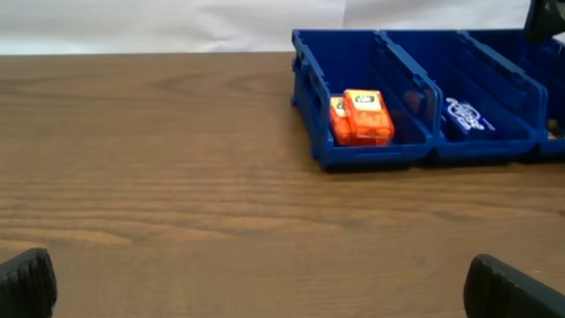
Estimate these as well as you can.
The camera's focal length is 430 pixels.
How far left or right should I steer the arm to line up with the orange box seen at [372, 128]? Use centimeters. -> Right: 9.1cm.
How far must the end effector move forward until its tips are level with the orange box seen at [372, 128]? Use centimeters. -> Around 27.4cm.
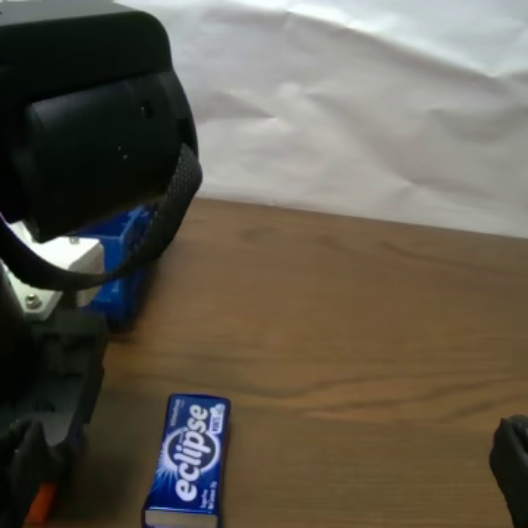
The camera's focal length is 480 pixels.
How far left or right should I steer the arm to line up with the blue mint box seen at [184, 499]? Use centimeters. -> Left: 4.6cm.
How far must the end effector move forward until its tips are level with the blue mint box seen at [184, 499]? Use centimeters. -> Around 7.8cm.
